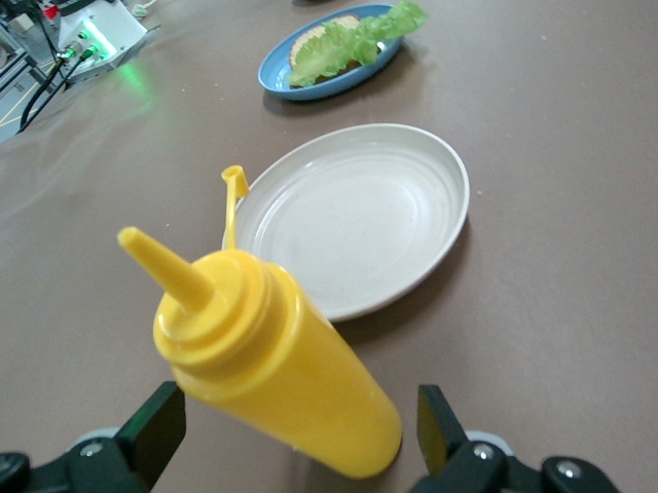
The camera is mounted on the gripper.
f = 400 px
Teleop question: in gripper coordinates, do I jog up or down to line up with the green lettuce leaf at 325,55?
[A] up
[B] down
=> A
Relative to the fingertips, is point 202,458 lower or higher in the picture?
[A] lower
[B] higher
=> A
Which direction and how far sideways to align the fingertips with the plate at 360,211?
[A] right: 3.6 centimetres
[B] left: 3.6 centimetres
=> A
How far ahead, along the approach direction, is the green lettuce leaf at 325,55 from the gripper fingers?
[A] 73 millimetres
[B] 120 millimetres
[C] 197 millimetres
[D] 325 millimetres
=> D
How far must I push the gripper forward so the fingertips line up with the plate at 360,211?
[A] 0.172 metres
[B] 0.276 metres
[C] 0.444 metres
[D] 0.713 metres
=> A
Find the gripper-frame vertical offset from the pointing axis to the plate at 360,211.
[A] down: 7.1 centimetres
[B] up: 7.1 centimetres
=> B
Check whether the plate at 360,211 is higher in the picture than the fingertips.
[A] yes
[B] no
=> A
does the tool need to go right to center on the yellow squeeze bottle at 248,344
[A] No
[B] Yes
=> A
